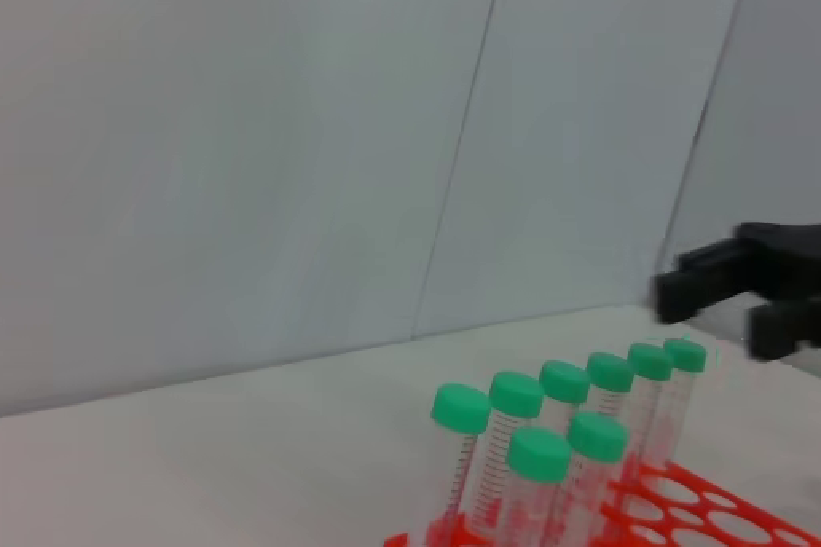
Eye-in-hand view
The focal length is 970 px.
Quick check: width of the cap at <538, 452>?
~0.8 in.

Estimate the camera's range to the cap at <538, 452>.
~12.7 in.

